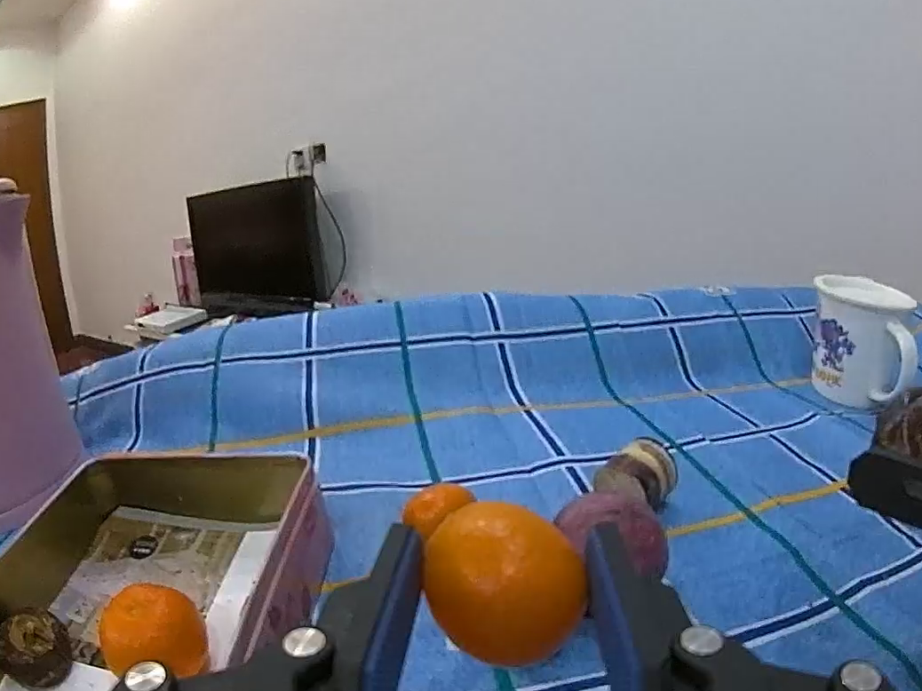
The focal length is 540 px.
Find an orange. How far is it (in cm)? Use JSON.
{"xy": [506, 582], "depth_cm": 10.7}
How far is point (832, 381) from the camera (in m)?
0.40
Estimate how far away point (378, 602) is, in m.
0.09
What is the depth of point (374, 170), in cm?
163.7
